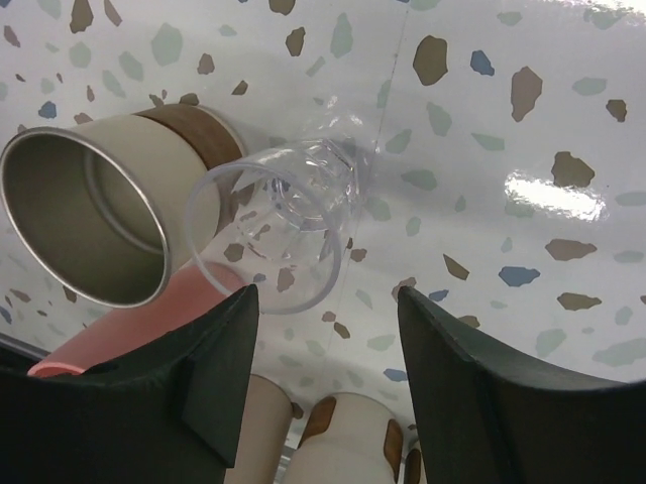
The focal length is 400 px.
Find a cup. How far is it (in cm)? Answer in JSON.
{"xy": [95, 194], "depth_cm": 19.8}
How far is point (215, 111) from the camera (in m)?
0.20
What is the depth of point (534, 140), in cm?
16.9
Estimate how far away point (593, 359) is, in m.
0.21
